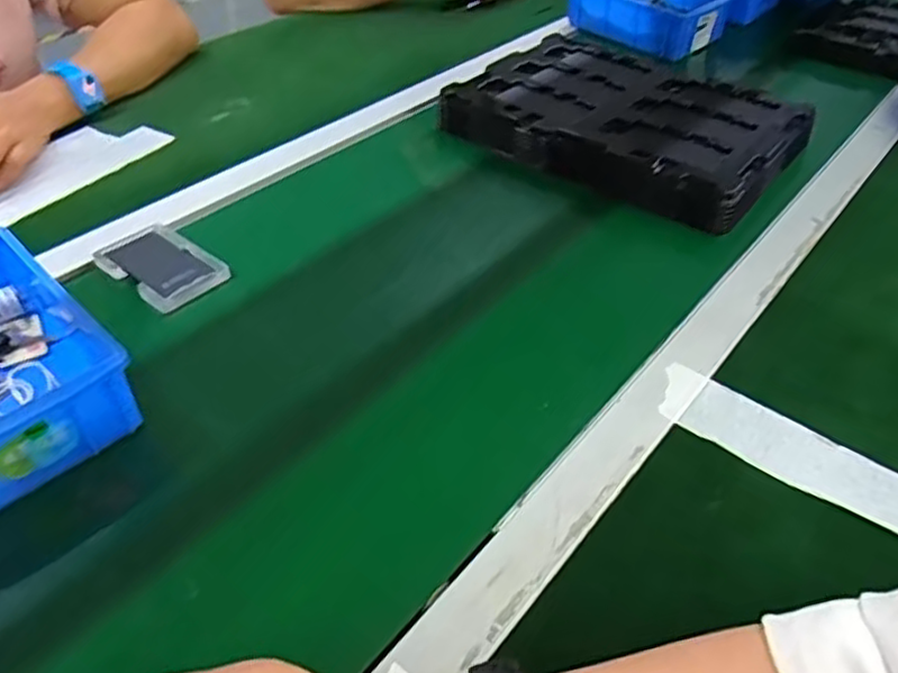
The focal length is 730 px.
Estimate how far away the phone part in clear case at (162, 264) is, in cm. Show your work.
Endpoints: (94, 256), (231, 276)
Physical span: about 11.1 cm
Apparent span = sqrt((231 - 94)^2 + (276 - 256)^2) = 138 px
Distance = focal length * physical span / apparent span = 730 * 11.1 / 138 = 58.7 cm
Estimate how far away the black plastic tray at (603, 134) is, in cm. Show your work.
Endpoints: (443, 88), (764, 190)
Physical span: about 35.2 cm
Apparent span = sqrt((764 - 443)^2 + (190 - 88)^2) = 337 px
Distance = focal length * physical span / apparent span = 730 * 35.2 / 337 = 76.2 cm
